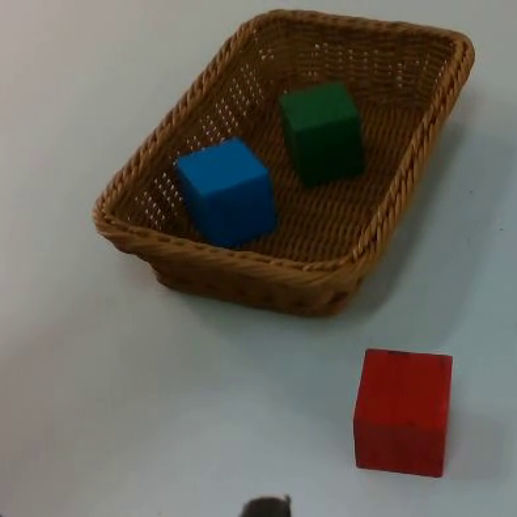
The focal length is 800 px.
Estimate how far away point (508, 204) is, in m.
0.59
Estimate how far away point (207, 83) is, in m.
0.62
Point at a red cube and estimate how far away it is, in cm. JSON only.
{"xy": [403, 410], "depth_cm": 42.1}
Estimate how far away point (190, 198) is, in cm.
55.5
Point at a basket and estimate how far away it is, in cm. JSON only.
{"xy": [249, 268], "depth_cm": 47.6}
